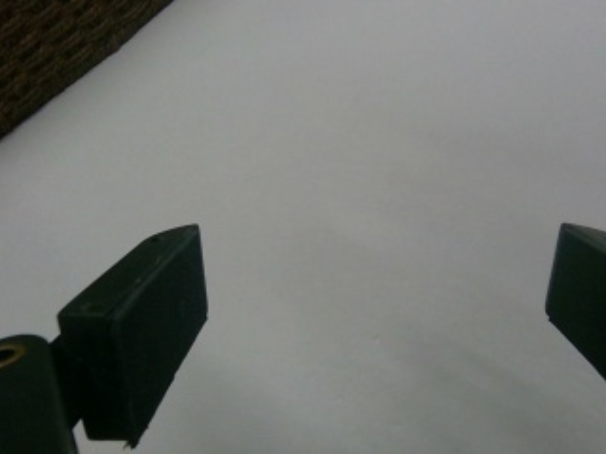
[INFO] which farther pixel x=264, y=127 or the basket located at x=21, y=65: The basket located at x=21, y=65
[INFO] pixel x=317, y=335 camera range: 17 centimeters
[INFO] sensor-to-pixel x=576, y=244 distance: 8 centimeters
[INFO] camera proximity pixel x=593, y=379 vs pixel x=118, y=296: Pixel x=118, y=296
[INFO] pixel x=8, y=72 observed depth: 31 centimeters
